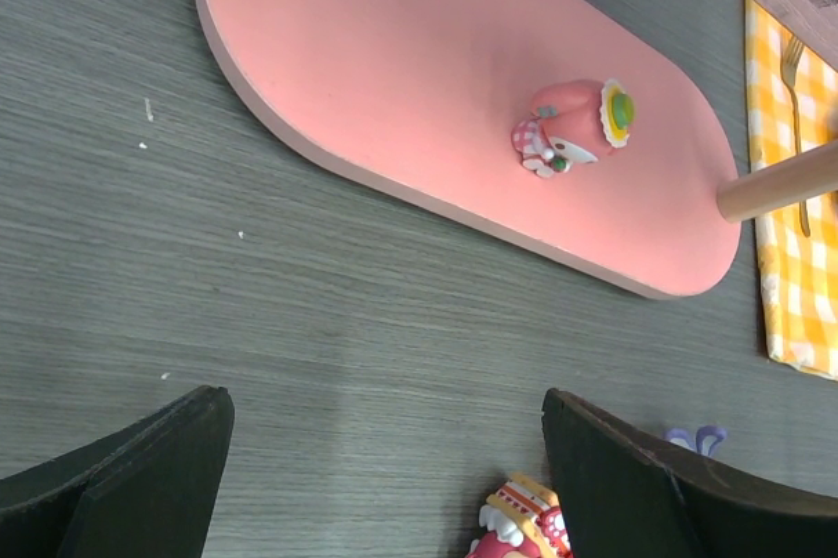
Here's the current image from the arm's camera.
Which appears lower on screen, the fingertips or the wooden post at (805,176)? In the picture, the fingertips appear lower than the wooden post at (805,176).
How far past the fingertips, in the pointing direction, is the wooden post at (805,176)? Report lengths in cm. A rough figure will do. 21 cm from the fingertips.
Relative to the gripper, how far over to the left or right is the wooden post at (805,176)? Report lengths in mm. 267 mm to the right, approximately.
